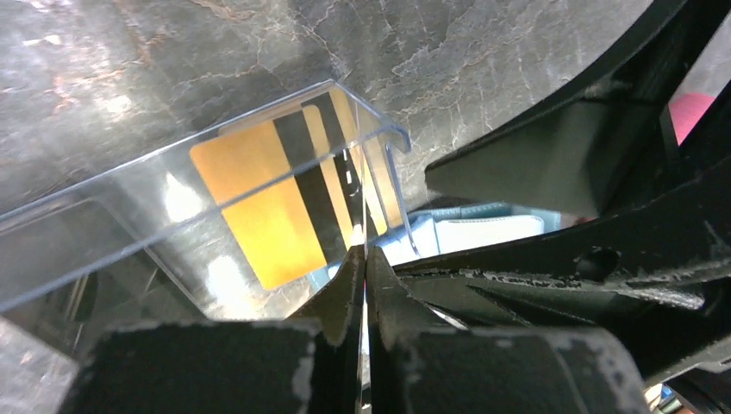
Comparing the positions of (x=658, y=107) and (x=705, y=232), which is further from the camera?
(x=658, y=107)

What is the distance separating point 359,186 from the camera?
19.8cm

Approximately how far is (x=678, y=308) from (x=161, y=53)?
6.93 inches

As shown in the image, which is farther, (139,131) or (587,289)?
(139,131)

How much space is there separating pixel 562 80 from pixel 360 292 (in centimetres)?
19.2

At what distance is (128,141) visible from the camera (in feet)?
0.480

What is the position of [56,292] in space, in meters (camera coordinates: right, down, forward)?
(-0.138, 0.037, 0.161)

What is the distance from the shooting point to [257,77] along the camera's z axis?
0.153m

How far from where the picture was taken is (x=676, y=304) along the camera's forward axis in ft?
0.277

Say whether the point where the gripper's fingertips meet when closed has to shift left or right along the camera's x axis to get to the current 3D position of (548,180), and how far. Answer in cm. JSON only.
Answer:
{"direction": "right", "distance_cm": 7.4}

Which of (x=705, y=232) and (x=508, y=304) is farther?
(x=508, y=304)

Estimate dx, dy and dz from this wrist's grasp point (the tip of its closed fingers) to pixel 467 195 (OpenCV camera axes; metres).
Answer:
(0.046, -0.024, 0.024)

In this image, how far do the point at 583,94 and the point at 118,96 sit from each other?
0.165 meters

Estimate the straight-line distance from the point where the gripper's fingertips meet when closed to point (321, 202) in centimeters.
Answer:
5.4

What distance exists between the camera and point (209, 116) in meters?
0.154

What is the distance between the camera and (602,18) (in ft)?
0.673

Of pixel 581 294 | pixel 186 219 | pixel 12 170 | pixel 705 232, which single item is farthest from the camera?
pixel 186 219

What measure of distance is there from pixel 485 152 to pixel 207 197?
125 millimetres

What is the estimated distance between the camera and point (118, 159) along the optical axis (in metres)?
0.149

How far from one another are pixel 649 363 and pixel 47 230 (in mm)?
215

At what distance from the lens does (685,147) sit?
0.110m

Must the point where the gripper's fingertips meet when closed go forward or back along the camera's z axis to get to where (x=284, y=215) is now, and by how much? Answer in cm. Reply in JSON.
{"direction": "forward", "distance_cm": 4.0}

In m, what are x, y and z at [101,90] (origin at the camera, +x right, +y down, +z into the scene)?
(-0.098, -0.043, 0.134)

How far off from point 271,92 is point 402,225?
0.107 meters

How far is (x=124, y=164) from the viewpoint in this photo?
5.93 inches

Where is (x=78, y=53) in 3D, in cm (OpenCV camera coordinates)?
(-10.0, -5.3, 12.6)

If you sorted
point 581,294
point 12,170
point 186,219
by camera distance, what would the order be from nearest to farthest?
point 581,294 → point 12,170 → point 186,219
